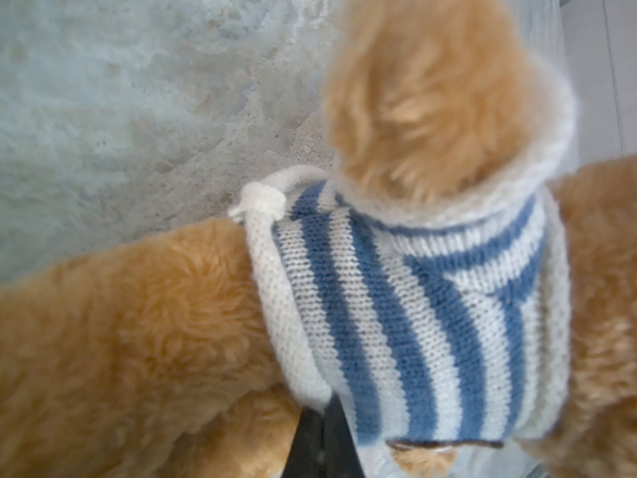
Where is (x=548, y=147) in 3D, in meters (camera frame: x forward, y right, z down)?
(0.051, 0.043, -0.016)

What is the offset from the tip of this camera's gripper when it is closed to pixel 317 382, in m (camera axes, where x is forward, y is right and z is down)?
(-0.013, -0.001, -0.016)

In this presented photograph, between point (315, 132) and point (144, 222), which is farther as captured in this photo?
point (315, 132)

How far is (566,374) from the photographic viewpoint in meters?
0.071

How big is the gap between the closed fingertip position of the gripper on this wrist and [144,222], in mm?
121

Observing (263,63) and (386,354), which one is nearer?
(386,354)

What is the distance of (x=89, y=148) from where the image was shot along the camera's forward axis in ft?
0.436

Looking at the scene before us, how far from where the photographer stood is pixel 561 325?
7.0 cm

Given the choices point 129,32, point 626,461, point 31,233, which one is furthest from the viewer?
point 129,32

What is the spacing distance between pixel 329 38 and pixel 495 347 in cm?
23.3

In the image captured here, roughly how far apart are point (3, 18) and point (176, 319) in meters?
0.154

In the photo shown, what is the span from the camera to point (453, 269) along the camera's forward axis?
0.066 meters

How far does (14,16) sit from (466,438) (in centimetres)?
24.3

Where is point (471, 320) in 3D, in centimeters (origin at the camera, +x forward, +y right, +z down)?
(6.8, 4.0, 2.0)

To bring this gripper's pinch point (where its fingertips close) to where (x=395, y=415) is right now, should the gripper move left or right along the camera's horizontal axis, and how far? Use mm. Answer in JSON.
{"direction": "right", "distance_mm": 23}

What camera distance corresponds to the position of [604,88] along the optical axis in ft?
1.650

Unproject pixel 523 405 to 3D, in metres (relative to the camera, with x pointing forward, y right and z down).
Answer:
(0.077, 0.062, 0.047)

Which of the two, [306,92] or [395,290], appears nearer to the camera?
[395,290]

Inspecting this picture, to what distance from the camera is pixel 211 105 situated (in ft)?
0.542

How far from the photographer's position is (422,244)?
0.212 feet

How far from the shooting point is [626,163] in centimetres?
7.8

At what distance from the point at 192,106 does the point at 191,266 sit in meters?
0.114

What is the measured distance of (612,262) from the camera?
6.7 centimetres

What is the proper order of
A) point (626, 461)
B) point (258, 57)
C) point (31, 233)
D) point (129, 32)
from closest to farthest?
point (626, 461) < point (31, 233) < point (129, 32) < point (258, 57)

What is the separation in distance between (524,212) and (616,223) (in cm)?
3.1

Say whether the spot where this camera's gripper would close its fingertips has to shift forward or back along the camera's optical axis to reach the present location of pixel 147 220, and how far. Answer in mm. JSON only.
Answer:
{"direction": "forward", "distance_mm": 50}

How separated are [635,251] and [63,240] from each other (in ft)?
0.670
